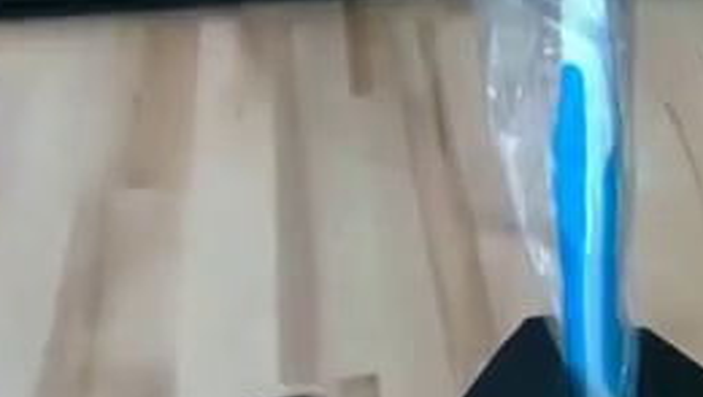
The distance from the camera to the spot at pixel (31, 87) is 54.3 centimeters.
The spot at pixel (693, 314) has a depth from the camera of 39.6 centimeters.
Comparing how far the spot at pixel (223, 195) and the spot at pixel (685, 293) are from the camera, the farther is the spot at pixel (223, 195).
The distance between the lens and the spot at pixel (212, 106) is 52.0 centimeters.
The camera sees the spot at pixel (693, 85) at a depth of 50.0 centimeters.
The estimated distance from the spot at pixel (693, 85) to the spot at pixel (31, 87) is 38.7 centimeters.
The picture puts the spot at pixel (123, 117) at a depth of 52.1 centimeters.
